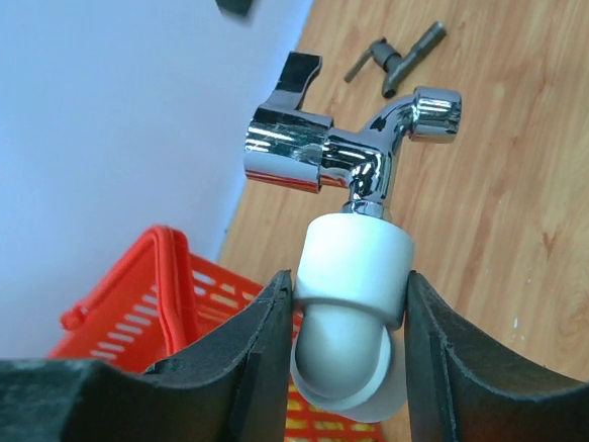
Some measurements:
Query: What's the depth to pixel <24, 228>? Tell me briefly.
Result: The depth is 607 millimeters.
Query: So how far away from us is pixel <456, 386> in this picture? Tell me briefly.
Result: Somewhere near 67 millimeters.
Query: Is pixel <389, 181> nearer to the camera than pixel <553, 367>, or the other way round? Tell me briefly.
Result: Closer: pixel <389, 181>
